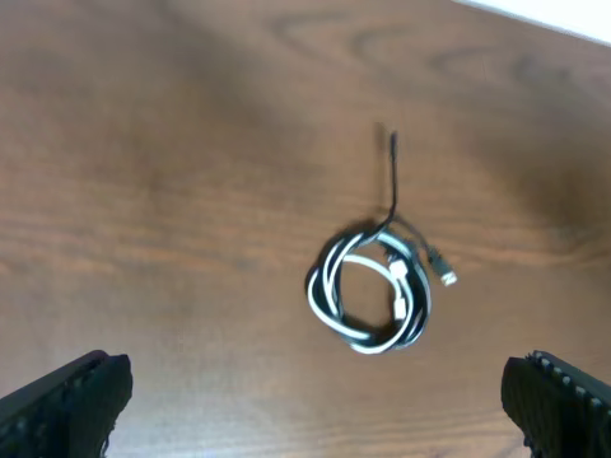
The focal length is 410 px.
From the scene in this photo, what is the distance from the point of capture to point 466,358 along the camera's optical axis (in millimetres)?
425

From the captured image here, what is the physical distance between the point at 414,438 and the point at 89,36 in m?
0.466

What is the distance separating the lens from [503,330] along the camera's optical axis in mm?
448

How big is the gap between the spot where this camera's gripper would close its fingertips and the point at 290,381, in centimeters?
28.3

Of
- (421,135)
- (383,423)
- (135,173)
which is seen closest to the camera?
(135,173)

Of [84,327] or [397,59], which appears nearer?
[84,327]

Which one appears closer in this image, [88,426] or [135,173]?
[88,426]

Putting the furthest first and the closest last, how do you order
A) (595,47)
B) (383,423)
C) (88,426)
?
(595,47) → (383,423) → (88,426)

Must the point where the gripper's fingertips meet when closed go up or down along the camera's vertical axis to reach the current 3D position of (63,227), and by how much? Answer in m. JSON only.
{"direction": "up", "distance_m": 0.035}

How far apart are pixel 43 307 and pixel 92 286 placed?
3.4cm

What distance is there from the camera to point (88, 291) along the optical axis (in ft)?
1.055

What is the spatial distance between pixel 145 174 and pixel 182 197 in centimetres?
3.5

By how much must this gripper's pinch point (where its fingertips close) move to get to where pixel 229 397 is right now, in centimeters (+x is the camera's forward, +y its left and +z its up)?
(24.6, 6.5, -10.5)

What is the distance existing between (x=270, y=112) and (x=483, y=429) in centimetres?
38.6

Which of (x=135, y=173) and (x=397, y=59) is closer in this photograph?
(x=135, y=173)

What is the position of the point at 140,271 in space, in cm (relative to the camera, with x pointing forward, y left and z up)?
(33.7, 13.2, -3.4)

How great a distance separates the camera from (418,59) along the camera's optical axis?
1.579 feet

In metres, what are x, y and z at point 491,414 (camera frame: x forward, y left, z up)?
(0.423, -0.195, -0.194)

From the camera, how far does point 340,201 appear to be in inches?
16.15

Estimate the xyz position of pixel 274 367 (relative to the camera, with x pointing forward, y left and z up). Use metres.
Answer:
(0.358, 0.027, -0.119)

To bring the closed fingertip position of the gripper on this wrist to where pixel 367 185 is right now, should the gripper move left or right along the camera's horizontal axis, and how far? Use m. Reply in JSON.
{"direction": "right", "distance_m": 0.061}

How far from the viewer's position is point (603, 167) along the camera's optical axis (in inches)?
22.22

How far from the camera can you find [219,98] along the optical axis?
15.26 inches

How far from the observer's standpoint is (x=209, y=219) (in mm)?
363

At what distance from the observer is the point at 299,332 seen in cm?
37.1

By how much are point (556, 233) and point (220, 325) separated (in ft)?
1.392

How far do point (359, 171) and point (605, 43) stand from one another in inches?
20.23
